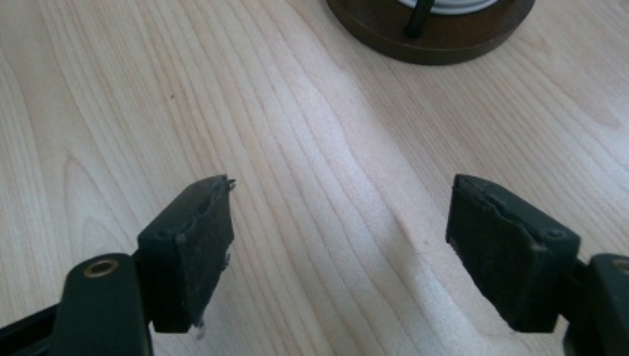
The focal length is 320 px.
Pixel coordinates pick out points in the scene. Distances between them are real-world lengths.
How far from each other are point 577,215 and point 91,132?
21.3 cm

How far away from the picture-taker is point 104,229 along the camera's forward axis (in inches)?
5.14

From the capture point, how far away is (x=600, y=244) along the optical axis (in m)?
0.13

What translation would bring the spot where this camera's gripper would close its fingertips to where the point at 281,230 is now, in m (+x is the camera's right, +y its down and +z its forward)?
(-0.022, 0.013, 0.018)

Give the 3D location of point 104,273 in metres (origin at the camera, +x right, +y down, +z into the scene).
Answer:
(-0.041, 0.019, 0.062)

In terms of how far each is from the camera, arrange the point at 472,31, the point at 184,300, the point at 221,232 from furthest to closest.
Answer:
1. the point at 472,31
2. the point at 221,232
3. the point at 184,300

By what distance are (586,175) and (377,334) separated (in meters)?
0.11

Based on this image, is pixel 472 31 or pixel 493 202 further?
pixel 472 31

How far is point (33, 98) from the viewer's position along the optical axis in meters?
0.15

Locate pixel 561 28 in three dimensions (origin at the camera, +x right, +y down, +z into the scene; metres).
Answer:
(0.126, -0.076, 0.161)

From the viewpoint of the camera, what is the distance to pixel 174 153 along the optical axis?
14.0 centimetres

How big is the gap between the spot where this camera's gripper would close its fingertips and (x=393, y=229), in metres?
0.03

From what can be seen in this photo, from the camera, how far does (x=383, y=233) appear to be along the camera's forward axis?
0.13m

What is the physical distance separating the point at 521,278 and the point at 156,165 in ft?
0.44

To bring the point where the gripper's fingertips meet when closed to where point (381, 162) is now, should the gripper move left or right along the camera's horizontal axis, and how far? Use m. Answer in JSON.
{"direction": "right", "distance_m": 0.021}

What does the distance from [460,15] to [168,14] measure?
143 millimetres

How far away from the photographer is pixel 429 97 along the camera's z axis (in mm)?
149

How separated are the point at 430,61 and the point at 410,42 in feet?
0.05

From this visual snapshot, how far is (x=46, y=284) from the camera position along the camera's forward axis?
0.407 feet

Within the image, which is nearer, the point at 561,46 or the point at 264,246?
the point at 264,246

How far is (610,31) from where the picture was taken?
0.528 feet

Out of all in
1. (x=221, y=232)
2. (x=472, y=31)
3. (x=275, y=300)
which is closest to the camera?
(x=221, y=232)

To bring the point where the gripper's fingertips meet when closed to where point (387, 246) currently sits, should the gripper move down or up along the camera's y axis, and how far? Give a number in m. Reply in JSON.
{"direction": "down", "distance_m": 0.019}

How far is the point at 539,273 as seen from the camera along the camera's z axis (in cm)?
6.6

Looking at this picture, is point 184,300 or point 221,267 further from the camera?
point 221,267

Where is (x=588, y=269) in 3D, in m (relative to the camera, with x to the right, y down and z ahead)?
(0.055, 0.018, 0.063)

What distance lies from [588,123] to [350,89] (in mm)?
109
